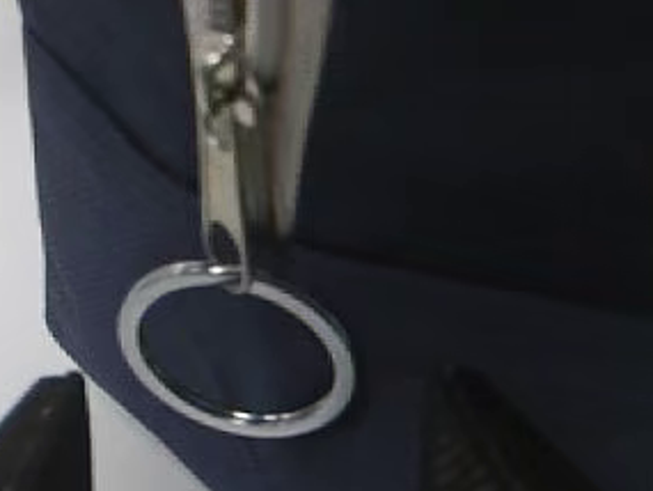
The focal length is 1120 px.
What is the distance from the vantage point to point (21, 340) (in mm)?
247

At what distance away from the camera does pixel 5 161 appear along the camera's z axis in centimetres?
29.3

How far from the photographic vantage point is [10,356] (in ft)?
0.800

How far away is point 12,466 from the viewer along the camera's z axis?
95 millimetres

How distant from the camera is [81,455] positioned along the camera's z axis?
0.111 m
